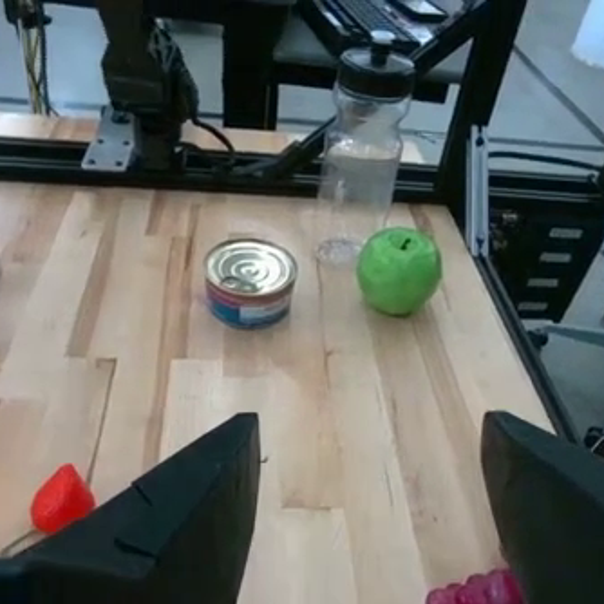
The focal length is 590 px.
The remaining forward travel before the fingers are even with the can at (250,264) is 428 millimetres.
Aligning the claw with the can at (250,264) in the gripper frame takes 77 millimetres to the left and 71 millimetres down.
